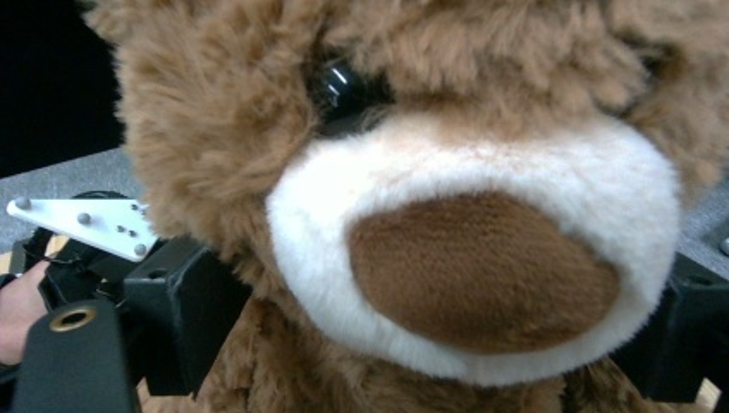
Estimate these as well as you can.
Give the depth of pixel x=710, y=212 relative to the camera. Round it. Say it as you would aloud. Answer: One hundred twenty-five centimetres
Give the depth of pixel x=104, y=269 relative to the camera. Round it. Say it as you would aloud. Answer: Twenty-five centimetres
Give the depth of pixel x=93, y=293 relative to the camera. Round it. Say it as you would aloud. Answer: Twenty-five centimetres
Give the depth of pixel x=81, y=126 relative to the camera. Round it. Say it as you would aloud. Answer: One hundred thirteen centimetres
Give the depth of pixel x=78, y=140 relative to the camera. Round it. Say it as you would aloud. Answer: One hundred sixteen centimetres
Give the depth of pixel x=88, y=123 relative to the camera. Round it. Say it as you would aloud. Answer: One hundred twelve centimetres
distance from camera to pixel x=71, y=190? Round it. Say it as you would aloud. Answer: One hundred twenty-four centimetres
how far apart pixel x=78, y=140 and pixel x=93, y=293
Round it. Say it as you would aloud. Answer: One hundred eighteen centimetres
